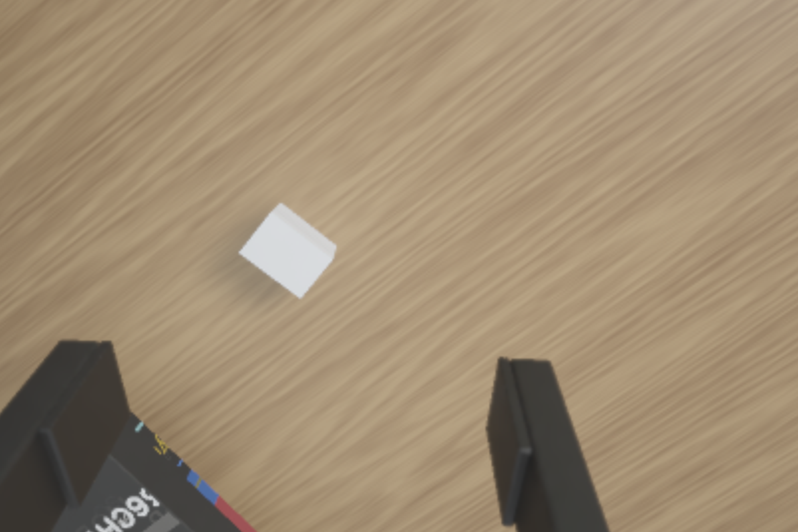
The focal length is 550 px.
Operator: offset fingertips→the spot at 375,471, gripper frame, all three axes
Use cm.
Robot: Right: 0.8 centimeters; down: 17.7 centimeters; forward: 11.5 centimeters.
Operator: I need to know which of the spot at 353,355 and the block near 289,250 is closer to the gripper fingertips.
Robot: The block near 289,250.
